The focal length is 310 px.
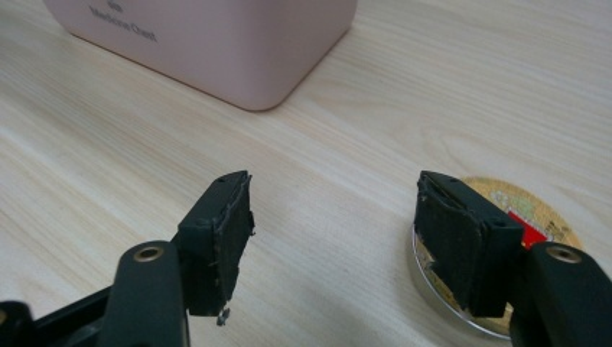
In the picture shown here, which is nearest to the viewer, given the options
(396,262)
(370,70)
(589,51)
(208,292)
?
(208,292)

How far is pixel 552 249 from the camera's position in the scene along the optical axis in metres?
0.07

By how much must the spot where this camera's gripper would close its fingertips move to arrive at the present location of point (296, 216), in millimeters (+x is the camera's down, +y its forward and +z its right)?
(16, 50, -13)

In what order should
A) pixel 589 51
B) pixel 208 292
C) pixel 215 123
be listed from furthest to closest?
pixel 589 51
pixel 215 123
pixel 208 292

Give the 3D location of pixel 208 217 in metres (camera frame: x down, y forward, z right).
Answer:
(0.010, 0.071, -0.022)

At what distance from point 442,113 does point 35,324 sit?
0.22 meters

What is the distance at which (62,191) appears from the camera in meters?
0.16

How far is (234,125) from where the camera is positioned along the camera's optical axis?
0.649 ft

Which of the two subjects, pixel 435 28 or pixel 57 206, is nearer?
pixel 57 206

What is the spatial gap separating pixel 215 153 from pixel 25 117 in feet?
0.40

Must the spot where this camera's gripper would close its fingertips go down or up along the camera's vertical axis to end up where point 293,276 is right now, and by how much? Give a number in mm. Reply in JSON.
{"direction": "down", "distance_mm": 41}

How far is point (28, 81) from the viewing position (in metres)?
0.21

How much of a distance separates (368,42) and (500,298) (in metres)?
0.23

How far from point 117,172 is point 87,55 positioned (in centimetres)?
12.1

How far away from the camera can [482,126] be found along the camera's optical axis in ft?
0.68

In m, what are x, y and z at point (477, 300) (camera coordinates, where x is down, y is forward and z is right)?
(0.029, 0.071, 0.039)

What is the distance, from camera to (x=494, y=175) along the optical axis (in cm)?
18.3

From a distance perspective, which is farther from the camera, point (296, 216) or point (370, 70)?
point (370, 70)

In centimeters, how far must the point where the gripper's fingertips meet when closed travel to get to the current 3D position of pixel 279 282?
5.6

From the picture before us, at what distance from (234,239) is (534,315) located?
2.63 inches

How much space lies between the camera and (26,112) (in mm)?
195

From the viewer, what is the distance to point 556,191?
0.585 feet

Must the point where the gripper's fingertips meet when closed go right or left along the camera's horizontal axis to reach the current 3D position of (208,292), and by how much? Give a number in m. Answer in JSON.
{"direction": "left", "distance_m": 0.031}

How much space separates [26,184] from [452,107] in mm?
260

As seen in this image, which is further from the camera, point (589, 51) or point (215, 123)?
point (589, 51)

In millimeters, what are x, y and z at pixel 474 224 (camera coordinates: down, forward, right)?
(12, 71, 39)

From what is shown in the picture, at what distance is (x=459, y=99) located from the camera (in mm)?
223
